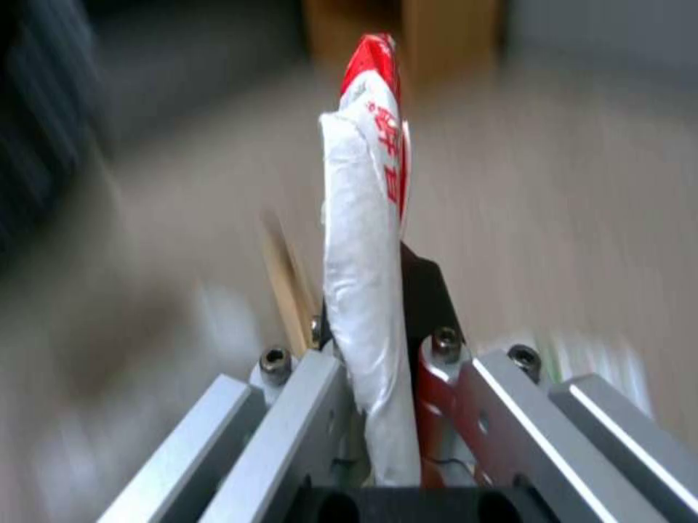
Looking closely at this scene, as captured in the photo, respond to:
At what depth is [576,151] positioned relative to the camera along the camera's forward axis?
668 mm

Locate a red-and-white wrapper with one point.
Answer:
(367,240)

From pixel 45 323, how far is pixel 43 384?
10.2 cm

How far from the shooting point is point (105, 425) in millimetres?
376

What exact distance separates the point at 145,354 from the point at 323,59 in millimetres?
798

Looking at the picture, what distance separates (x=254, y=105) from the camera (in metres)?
0.948

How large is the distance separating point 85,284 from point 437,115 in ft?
2.351

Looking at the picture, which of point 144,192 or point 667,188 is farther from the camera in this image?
point 144,192

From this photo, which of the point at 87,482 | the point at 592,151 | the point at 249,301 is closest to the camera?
the point at 87,482

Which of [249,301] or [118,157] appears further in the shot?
[118,157]

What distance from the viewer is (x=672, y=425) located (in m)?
0.320

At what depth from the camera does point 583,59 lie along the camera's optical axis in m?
0.807

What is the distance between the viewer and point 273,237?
1.886 feet

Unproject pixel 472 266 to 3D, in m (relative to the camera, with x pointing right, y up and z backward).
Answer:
(0.166, -0.002, -0.483)

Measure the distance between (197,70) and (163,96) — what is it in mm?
93

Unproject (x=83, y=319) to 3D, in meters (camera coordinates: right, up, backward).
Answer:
(-0.371, -0.057, -0.490)

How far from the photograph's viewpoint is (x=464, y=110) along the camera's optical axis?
81.7 centimetres

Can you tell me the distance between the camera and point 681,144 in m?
0.651
